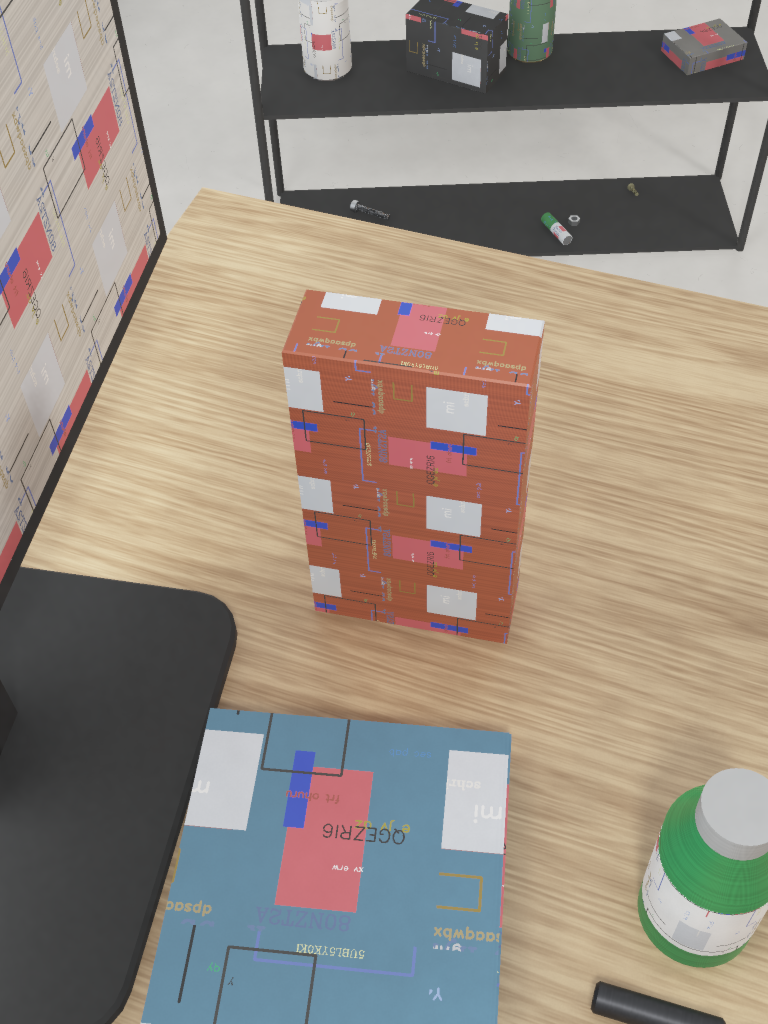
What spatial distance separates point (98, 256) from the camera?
1.909 ft

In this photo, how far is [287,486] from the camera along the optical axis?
67.5 centimetres

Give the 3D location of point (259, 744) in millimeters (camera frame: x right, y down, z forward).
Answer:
(-56, 104, 550)

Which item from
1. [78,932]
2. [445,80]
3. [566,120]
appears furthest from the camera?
[566,120]

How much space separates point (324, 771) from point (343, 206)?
160.0 centimetres

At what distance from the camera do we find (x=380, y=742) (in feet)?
1.801

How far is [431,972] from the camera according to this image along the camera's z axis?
486 mm

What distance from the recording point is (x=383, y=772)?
1.771 ft

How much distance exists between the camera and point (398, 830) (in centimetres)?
52.3

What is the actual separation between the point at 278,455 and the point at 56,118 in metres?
0.231

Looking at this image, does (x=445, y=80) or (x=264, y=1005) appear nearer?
(x=264, y=1005)

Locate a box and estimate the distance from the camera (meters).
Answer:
[413, 458], 0.513 meters

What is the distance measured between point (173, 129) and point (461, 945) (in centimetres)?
192.8

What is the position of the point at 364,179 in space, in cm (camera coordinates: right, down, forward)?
(-3.3, -56.0, 207.1)

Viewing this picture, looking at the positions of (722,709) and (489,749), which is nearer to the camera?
(489,749)

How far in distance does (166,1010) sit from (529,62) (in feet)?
5.202

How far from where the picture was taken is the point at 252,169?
2097 millimetres

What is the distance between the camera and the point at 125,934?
514 mm
